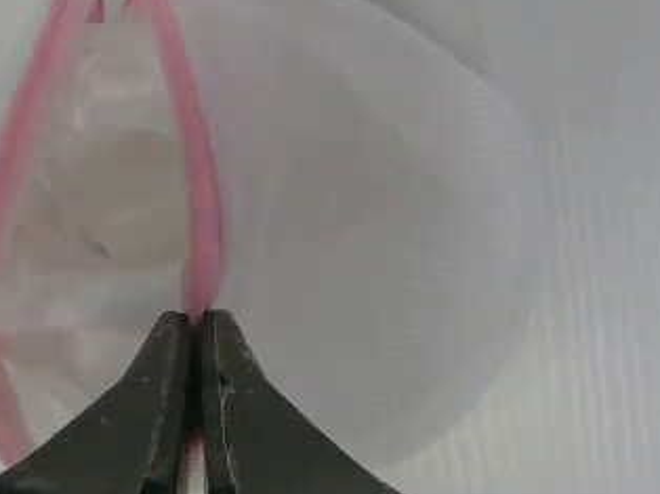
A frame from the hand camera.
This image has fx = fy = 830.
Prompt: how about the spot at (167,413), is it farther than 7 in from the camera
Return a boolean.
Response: False

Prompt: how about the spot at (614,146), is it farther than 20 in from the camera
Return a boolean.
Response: False

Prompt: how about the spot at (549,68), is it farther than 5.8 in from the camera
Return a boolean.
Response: True

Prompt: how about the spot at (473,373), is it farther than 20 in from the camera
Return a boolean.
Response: False

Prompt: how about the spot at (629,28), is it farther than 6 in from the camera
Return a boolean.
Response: True

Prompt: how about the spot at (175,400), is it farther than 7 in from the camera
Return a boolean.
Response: False

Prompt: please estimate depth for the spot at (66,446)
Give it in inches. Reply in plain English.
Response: From where the picture was taken, the spot at (66,446) is about 3.3 in away.

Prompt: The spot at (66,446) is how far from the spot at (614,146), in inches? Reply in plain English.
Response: The straight-line distance between the spot at (614,146) and the spot at (66,446) is 8.5 in.

